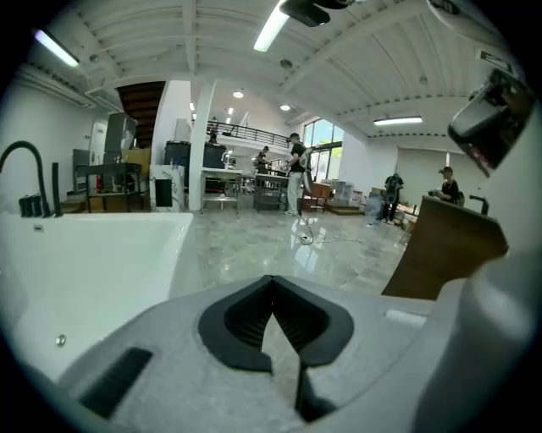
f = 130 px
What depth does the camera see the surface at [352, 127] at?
334 cm

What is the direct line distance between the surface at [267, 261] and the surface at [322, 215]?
242 cm

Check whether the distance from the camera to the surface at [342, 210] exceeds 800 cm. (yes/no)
no

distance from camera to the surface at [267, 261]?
110 cm

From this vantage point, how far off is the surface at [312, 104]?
264 cm

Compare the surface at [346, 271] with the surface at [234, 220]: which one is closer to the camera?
the surface at [346, 271]

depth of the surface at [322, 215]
310 cm

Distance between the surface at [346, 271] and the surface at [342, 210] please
299 cm

